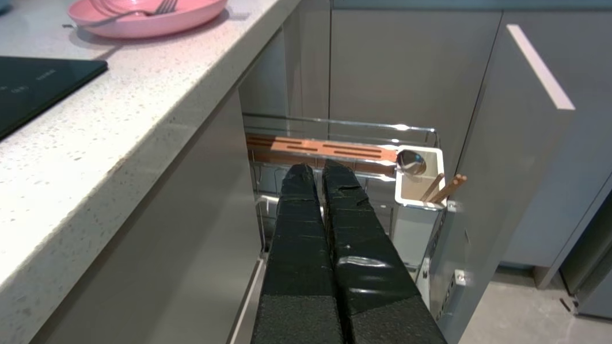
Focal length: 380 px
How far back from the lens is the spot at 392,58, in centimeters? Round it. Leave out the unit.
79
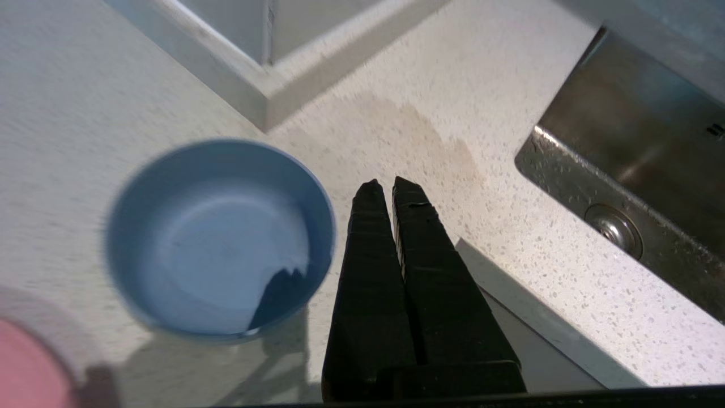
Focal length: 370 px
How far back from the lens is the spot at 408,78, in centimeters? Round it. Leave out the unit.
38
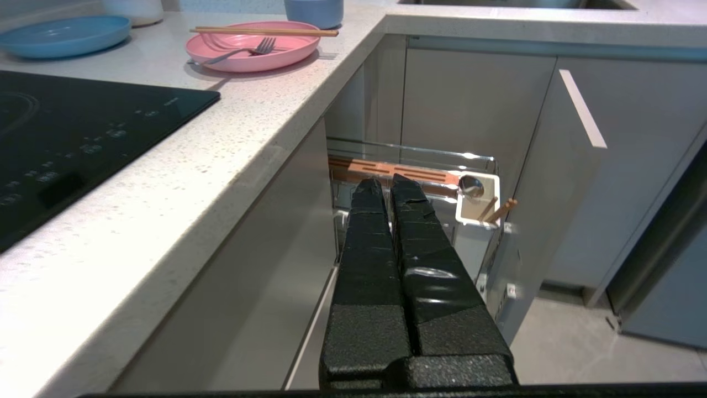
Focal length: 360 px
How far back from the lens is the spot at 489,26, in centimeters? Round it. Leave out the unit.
72
